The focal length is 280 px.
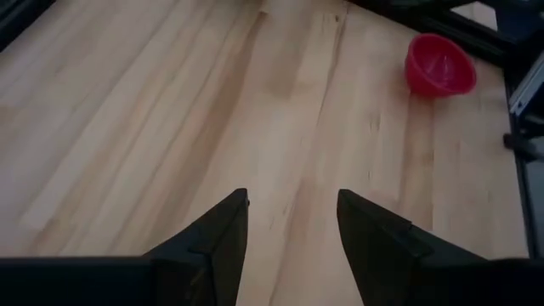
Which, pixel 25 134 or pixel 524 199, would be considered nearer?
pixel 25 134

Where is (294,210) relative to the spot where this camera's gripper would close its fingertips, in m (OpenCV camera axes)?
(0.014, 0.046, 0.218)

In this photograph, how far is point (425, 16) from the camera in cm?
52.6

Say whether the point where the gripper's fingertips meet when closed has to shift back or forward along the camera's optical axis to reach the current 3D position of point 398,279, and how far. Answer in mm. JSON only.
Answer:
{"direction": "back", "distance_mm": 43}

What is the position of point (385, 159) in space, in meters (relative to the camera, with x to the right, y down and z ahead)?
(0.158, 0.005, 0.391)

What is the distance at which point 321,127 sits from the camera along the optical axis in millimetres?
387

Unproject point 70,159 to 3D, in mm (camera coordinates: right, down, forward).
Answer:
(-218, 4, 292)

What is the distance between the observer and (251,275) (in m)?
0.287

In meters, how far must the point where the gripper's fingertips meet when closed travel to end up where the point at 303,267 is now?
0.220

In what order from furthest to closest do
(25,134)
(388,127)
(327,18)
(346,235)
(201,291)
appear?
(327,18) > (388,127) > (25,134) > (346,235) > (201,291)

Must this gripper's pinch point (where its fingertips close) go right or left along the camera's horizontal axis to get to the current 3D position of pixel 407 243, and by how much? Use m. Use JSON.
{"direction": "right", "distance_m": 0.021}

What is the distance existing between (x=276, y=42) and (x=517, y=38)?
480 millimetres

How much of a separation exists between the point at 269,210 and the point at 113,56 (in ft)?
0.927

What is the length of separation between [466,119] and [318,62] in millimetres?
274

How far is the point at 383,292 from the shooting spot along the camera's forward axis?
7.3 cm

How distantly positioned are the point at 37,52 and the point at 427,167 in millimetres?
538

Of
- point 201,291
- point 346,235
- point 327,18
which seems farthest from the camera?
point 327,18

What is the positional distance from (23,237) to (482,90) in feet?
2.312

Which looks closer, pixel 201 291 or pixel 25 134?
pixel 201 291

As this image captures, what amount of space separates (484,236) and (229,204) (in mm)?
429

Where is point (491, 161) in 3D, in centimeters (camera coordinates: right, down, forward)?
(35.0, 0.8, 43.9)

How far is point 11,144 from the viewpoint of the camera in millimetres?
284

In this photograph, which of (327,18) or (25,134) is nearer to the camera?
(25,134)

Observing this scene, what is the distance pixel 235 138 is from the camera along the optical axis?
0.350 meters

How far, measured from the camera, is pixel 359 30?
501mm

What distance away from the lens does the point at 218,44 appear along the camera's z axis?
0.407 m

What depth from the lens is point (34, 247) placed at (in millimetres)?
253
